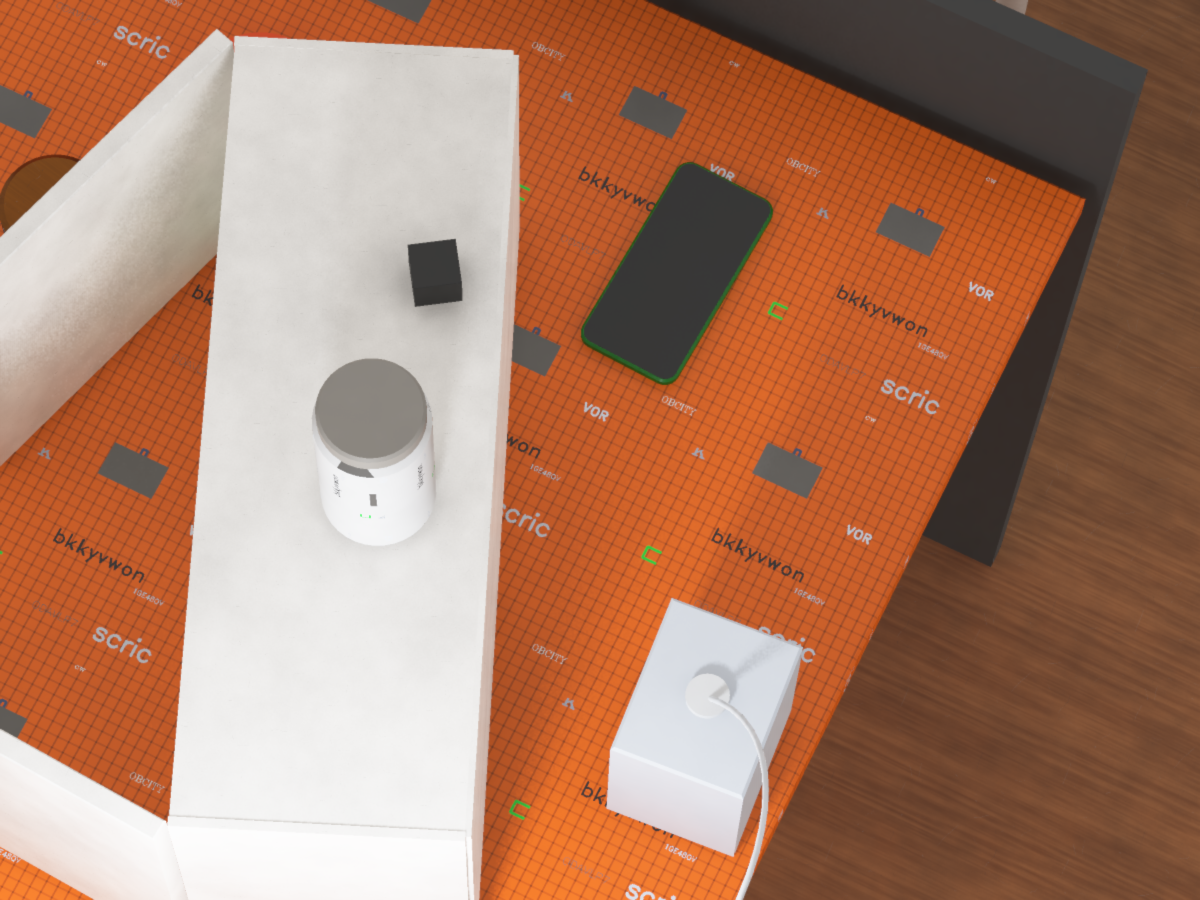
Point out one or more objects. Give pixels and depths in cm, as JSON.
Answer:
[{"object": "jar", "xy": [374, 451], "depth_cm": 257.3}, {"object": "block", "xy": [435, 272], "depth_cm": 273.9}]

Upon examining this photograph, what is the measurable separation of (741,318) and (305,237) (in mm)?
404

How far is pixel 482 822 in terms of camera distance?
2904 mm

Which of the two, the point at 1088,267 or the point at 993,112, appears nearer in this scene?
the point at 993,112

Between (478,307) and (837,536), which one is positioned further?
(837,536)

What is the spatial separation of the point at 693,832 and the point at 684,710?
5.05 inches

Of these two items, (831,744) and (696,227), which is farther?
(831,744)

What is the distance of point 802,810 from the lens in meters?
3.809

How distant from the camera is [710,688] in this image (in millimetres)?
2819

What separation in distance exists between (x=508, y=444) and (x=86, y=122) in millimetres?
380

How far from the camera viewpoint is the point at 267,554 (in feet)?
8.877

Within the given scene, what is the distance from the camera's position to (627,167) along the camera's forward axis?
310.3 centimetres

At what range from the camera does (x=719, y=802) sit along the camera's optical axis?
9.276ft

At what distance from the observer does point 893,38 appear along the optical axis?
3.057 m

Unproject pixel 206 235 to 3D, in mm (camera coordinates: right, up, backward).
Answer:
(-268, 146, -3031)

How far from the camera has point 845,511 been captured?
3018mm

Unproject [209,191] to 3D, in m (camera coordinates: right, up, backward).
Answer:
(-0.261, 0.173, -2.976)

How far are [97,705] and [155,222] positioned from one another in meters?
0.324
